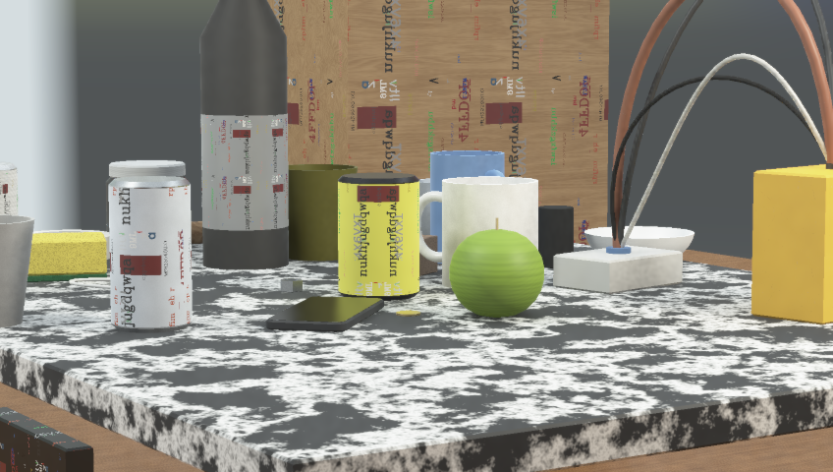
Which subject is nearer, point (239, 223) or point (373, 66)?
point (239, 223)

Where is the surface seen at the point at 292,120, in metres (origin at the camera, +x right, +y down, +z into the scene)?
(-0.273, -0.253, 4.270)

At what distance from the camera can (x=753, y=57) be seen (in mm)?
1671

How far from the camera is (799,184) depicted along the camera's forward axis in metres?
1.610

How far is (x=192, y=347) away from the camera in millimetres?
1501

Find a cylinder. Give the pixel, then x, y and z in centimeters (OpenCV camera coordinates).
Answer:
(555, 232), at (14.0, -0.3, 196.5)

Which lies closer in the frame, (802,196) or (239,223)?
(802,196)

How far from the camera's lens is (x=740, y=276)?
190.5 cm

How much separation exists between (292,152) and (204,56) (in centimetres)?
232.5

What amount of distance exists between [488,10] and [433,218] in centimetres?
226.8

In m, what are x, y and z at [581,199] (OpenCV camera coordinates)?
(0.373, -0.084, 4.416)

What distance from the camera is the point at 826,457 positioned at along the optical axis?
14.442ft

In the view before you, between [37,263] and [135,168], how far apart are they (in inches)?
8.81

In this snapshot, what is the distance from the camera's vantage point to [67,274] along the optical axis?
187.9cm

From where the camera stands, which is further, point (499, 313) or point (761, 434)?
point (499, 313)

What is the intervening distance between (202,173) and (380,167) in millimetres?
2149

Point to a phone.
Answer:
[325,314]

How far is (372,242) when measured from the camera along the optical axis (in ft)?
5.695

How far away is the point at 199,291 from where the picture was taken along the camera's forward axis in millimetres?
1807
